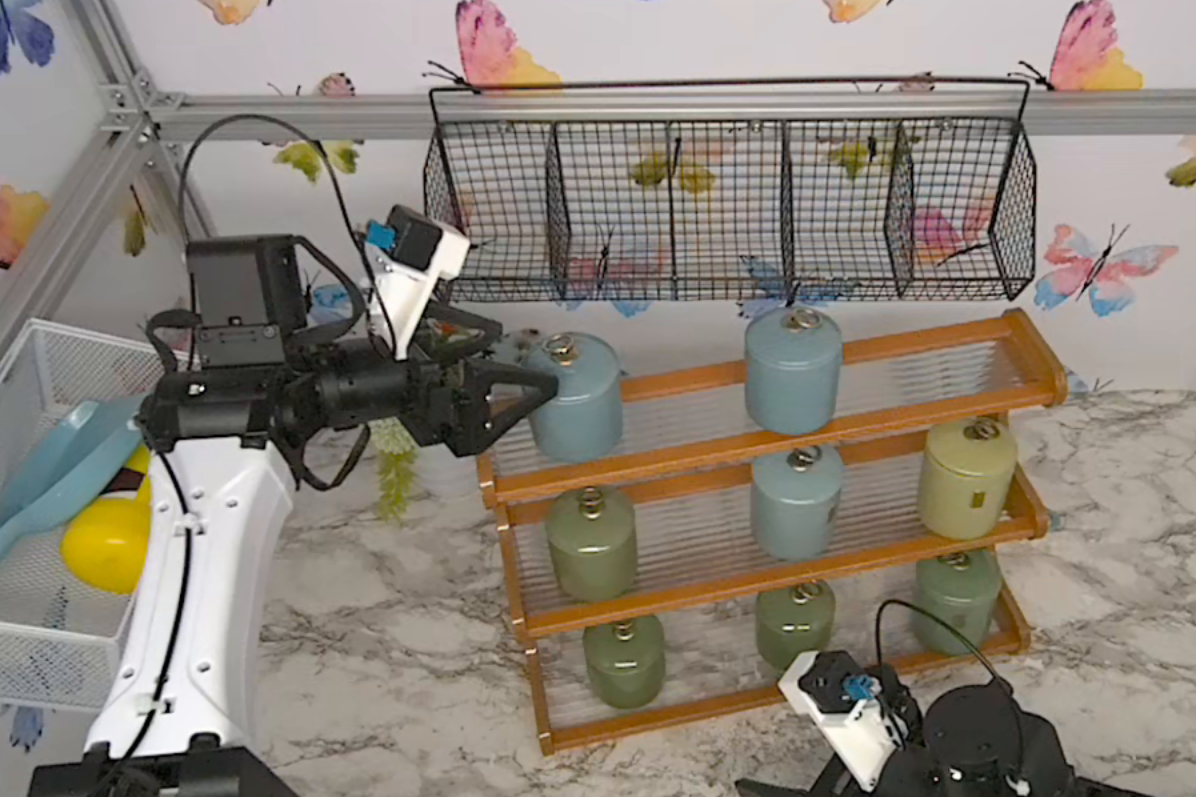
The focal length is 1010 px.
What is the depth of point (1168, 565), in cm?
109.0
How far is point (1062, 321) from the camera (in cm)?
116.2
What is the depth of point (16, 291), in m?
0.780
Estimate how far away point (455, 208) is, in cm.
101.5
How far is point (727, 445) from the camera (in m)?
0.810
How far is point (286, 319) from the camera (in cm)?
62.7
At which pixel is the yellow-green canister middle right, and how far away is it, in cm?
(966, 477), 87.1 cm
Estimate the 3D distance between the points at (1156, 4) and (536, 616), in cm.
77.3
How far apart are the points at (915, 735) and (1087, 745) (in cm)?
35.0
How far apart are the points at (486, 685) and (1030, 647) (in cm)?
54.6
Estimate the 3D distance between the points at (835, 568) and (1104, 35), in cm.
54.9
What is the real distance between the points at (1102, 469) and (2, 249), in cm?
110.7
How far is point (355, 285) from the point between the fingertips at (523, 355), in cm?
13.7
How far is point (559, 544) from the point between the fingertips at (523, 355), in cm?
17.2
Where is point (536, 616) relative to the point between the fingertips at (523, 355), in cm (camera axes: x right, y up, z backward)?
-0.9, -20.6, -11.1
